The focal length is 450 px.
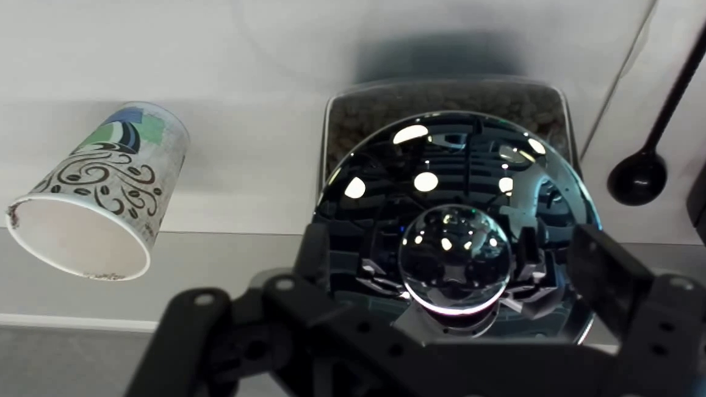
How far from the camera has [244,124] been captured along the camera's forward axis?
1.148ft

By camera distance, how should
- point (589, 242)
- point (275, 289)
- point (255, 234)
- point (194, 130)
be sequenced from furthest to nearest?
1. point (255, 234)
2. point (194, 130)
3. point (589, 242)
4. point (275, 289)

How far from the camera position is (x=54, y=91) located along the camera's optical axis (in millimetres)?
348

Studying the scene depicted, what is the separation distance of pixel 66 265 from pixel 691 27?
43.1 centimetres

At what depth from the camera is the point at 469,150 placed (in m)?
0.191

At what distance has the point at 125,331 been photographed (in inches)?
16.29

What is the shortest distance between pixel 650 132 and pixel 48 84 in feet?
1.464

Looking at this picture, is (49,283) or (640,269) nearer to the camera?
(640,269)

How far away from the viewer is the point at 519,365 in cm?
8.9

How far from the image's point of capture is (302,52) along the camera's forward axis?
30.0cm

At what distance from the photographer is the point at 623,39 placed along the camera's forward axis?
10.63 inches

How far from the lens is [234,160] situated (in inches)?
14.97

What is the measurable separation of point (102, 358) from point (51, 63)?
0.438m

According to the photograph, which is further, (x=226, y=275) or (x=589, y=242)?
(x=226, y=275)

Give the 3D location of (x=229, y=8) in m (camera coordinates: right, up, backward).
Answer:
(-0.078, 0.120, -0.283)

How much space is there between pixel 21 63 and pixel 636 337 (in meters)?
0.406

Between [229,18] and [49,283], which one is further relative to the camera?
[49,283]

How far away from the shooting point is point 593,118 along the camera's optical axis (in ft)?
1.029

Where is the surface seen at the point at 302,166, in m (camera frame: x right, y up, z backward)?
(-0.042, 0.027, -0.377)

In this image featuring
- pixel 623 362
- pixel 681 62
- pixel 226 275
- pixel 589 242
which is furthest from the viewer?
pixel 226 275

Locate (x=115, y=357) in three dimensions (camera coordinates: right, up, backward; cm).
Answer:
(-31.6, -21.1, -60.4)

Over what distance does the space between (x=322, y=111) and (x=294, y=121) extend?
25mm

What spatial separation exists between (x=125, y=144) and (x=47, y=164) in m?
0.157
